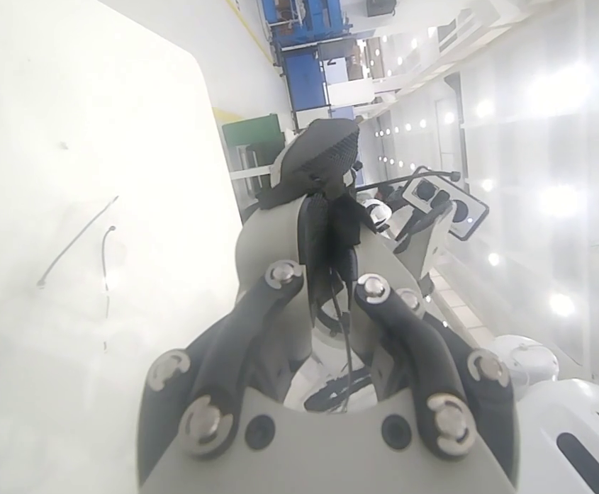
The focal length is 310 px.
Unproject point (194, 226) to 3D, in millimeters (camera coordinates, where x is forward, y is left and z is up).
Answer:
(590, 181, 44)

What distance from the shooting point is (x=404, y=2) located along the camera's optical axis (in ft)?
14.827

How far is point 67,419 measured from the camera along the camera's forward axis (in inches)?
12.58

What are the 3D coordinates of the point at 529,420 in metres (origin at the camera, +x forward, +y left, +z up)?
(0.417, -0.307, -0.225)

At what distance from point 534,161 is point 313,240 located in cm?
564.3

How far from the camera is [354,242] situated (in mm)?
117

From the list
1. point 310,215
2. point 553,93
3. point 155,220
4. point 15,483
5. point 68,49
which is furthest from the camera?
point 553,93

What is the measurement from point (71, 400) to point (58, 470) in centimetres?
5.0

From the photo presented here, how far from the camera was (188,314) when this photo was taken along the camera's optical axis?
0.534 metres

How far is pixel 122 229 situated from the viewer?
41.0 cm

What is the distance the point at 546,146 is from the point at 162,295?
17.850 ft

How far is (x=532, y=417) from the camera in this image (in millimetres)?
419

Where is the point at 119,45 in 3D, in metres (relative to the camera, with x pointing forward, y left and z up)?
(0.437, 0.246, 0.283)

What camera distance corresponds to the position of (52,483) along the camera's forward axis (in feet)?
0.993

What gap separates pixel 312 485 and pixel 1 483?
31.4cm

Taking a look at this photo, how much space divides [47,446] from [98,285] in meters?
0.135

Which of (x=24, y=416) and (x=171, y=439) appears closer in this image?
(x=171, y=439)

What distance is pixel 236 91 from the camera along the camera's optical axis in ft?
10.508

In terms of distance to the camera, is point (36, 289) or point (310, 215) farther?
point (36, 289)

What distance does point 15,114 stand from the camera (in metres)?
0.295

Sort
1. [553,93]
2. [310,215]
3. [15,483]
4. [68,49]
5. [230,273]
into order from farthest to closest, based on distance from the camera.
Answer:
[553,93] > [230,273] > [68,49] > [15,483] > [310,215]

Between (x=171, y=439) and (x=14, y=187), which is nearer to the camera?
(x=171, y=439)

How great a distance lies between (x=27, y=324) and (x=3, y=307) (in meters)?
0.023
